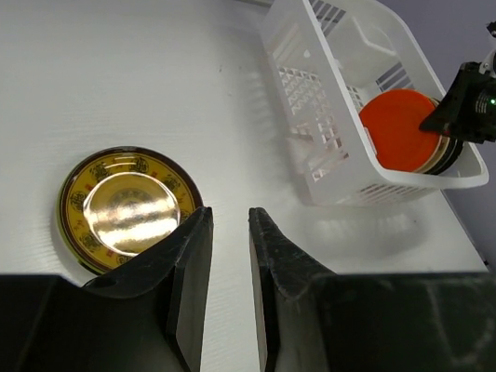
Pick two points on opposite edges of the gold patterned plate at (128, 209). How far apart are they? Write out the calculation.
Real size ≈ 14.5 cm
Edges: (62, 236), (178, 165)
Apparent size = √((178 - 62)² + (236 - 165)²) = 136 px
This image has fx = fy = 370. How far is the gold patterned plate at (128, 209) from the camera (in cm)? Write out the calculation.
Depth = focal length × real size / apparent size = 370 × 14.5 / 136 = 39.4 cm
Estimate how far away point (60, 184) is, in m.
0.377
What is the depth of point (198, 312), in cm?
11.2
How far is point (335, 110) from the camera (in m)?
0.474
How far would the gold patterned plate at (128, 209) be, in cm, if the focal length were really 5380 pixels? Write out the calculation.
Depth = focal length × real size / apparent size = 5380 × 14.5 / 136 = 573.6 cm
